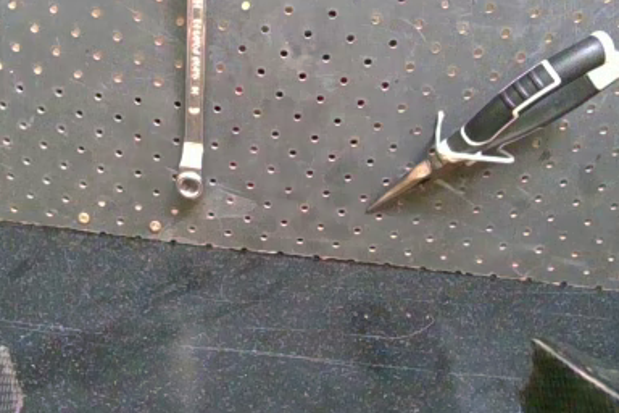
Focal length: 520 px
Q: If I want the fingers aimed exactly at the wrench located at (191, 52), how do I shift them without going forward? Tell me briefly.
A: You'd go 6 cm left and 0 cm up.
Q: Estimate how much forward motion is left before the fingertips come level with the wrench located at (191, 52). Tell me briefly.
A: About 25 cm.
